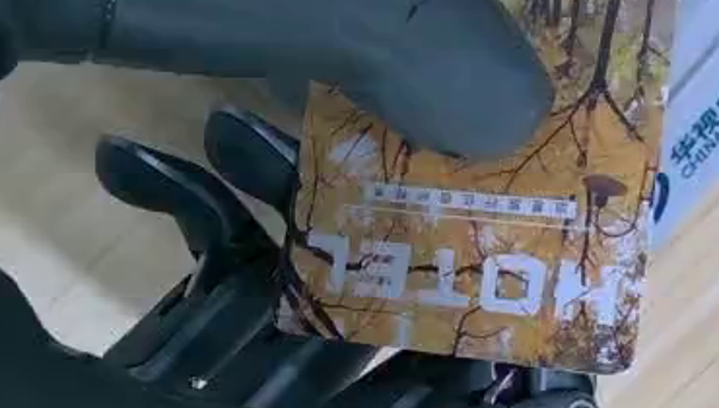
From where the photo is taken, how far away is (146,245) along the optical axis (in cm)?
17.8

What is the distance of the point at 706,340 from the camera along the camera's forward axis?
176 millimetres

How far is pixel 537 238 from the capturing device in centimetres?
11.7

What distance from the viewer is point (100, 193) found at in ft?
0.57

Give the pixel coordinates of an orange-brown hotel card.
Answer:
(603, 61)

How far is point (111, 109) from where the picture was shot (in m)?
0.17

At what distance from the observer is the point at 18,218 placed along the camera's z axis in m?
0.18

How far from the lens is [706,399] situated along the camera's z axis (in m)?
0.18

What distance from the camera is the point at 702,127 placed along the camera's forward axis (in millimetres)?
147
